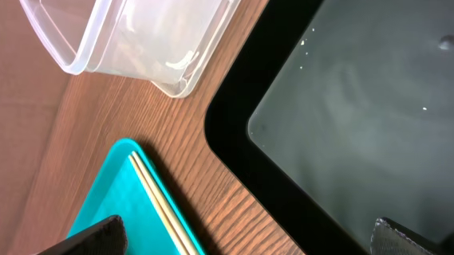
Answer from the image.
Is the claw hovering to the right of the wooden chopstick at x=174, y=235? yes
Would you say the claw sits to the left of the teal tray at x=117, y=197? no
